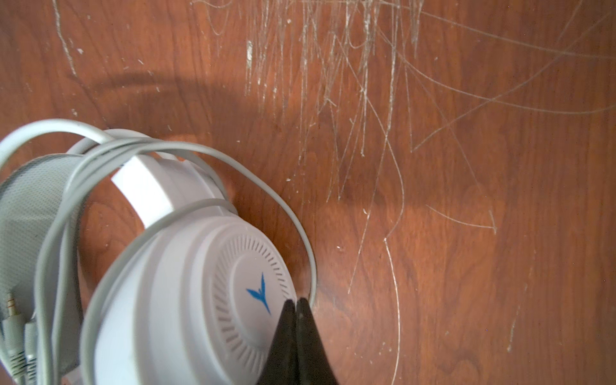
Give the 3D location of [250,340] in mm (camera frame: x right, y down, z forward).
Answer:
(-18, 58, 87)

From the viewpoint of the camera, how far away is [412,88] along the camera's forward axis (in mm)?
134

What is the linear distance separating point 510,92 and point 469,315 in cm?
13.4

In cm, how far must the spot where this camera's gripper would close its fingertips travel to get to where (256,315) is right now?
1.6

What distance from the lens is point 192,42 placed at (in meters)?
0.148

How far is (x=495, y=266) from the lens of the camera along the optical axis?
0.138 metres

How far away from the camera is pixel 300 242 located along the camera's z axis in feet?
0.499

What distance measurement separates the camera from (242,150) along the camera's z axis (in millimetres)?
151

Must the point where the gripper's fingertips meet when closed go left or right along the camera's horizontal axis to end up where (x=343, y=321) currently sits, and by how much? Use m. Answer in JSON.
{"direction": "right", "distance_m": 0.035}

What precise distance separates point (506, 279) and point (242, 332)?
0.541ft

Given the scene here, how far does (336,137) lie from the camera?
142 millimetres

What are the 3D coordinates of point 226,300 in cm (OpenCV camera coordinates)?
(-2.7, 4.2, 8.6)

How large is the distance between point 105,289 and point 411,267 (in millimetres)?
161

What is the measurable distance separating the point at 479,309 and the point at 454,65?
5.77 inches

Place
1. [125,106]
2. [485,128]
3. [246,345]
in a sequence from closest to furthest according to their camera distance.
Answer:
[246,345], [485,128], [125,106]

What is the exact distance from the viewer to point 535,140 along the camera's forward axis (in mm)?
128

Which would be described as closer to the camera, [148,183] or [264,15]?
[148,183]

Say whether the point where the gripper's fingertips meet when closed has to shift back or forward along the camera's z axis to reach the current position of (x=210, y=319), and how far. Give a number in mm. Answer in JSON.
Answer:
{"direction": "back", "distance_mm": 18}

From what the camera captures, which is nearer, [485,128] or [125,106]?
[485,128]

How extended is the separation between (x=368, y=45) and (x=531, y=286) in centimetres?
17.6

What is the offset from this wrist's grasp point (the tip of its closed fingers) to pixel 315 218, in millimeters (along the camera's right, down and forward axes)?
(15, -30, 55)

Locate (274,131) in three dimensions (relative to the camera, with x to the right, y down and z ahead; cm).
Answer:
(-1.4, -3.6, 14.7)

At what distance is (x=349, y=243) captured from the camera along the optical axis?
148mm

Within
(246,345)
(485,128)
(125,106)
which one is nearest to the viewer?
(246,345)

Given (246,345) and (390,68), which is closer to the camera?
(246,345)

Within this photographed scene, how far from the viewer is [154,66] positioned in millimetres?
153
